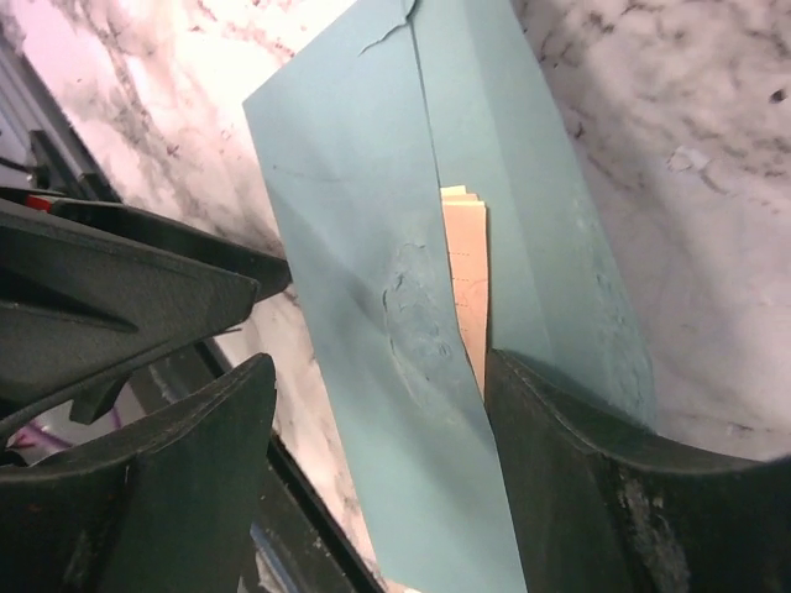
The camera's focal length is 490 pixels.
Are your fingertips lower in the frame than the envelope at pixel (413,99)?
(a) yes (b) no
(a)
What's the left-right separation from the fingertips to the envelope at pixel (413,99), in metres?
0.010 metres right.
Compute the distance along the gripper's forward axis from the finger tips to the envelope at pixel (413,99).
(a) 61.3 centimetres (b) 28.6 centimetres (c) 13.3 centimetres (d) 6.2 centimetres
(d)
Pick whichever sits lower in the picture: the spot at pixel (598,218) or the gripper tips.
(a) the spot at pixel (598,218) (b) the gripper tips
(b)
